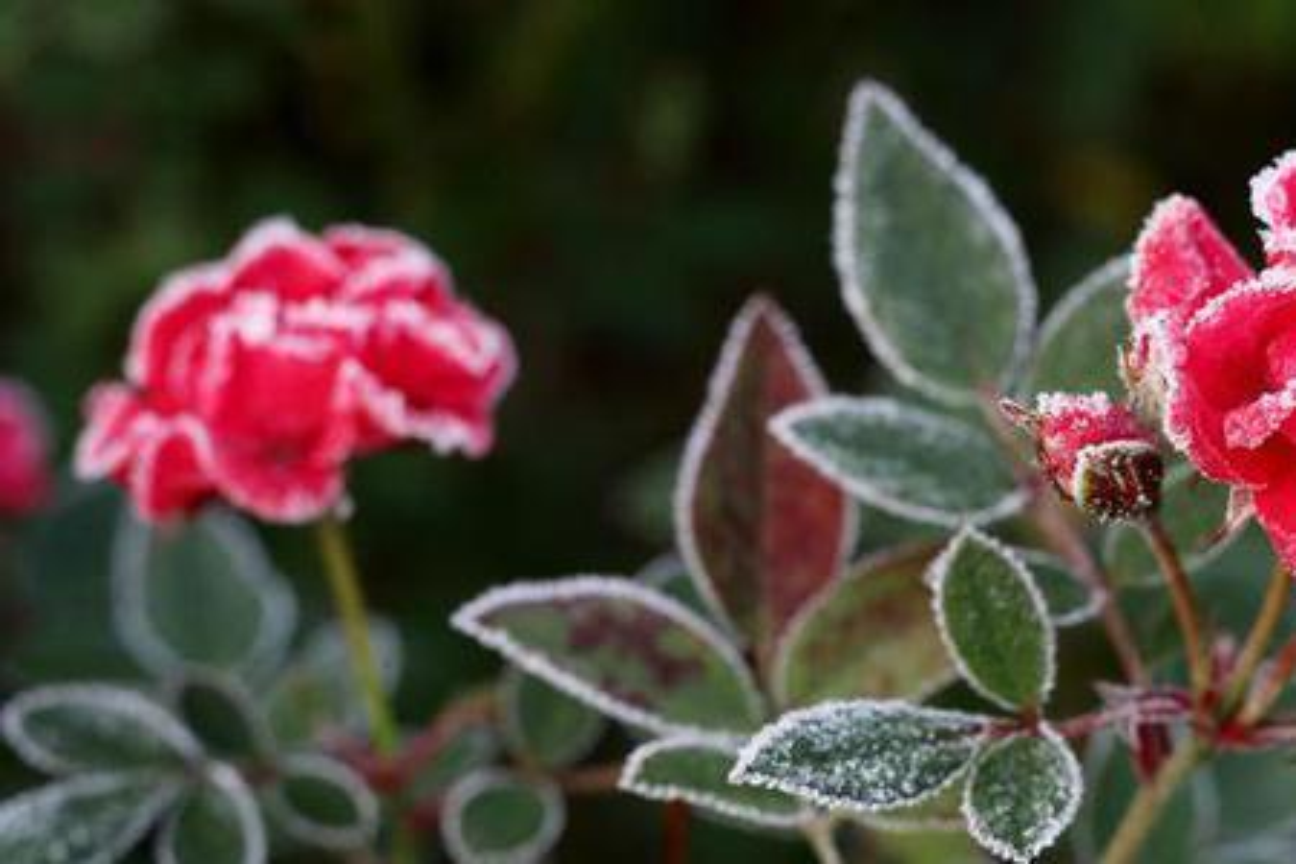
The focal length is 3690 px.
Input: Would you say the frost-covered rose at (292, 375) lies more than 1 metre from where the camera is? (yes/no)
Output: no
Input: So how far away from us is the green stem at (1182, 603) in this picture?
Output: That's 0.389 metres.
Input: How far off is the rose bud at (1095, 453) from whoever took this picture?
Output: Looks like 0.363 metres.
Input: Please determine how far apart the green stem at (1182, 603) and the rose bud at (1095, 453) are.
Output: Best guess: 0.033 metres.
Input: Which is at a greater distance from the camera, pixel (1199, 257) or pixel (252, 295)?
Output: Probably pixel (252, 295).
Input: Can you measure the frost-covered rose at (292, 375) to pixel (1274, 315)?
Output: The distance is about 0.140 metres.
